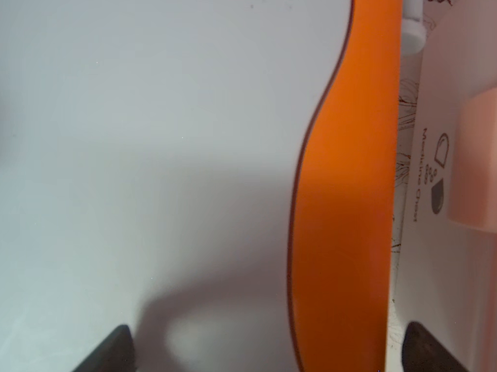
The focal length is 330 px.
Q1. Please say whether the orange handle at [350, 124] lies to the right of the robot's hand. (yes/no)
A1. Yes

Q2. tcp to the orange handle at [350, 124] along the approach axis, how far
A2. 2.3 cm

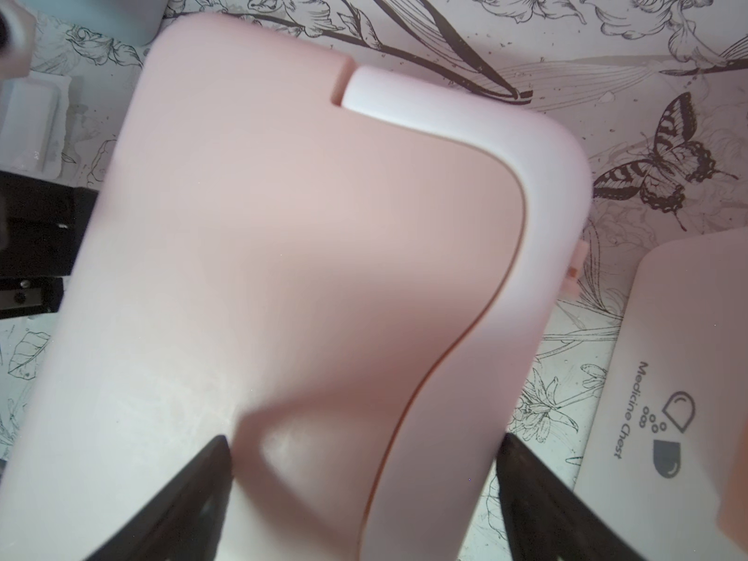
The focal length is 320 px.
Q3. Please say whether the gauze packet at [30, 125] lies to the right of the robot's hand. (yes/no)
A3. No

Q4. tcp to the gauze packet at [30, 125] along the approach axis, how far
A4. 25.6 cm

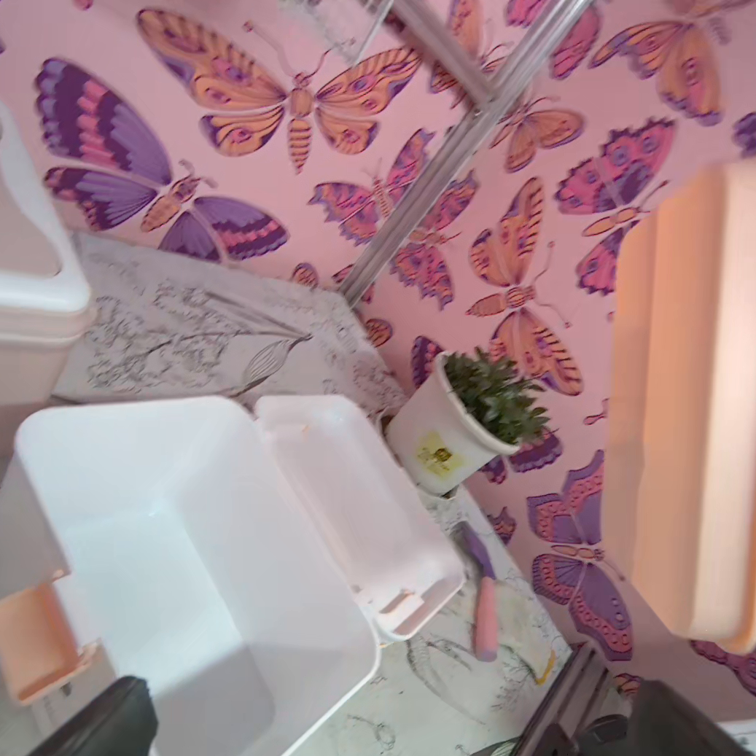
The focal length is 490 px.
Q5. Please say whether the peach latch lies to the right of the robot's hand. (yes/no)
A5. No

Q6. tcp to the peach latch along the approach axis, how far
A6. 9.6 cm

